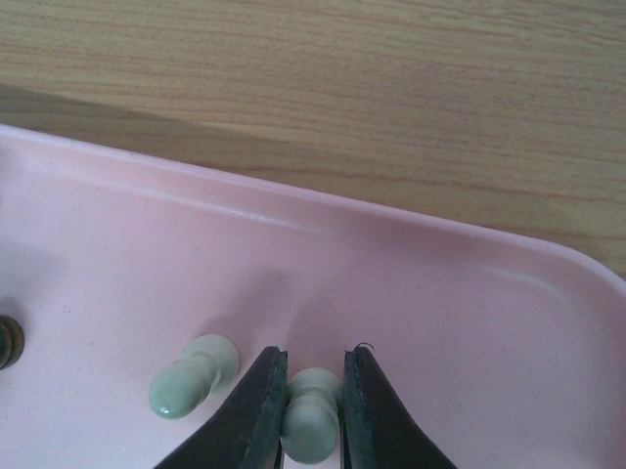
Q1. distance from the surface at (570,359) to the surface at (325,275)?
a: 65 mm b: 515 mm c: 129 mm d: 258 mm
A1. a

Q2. For the surface at (155,392) and the surface at (249,234), whose distance to the camera is larger?
a: the surface at (249,234) b: the surface at (155,392)
A2. a

Q3. Along the viewing direction, how far away is the surface at (113,425)?
a: 103 mm b: 212 mm
A3. a

Q4. distance from camera to the surface at (594,231)?
a: 178 mm b: 100 mm
A4. b

Q5. From this vantage point, how far off is the surface at (570,359)?
a: 164 mm b: 284 mm c: 94 mm
A5. c

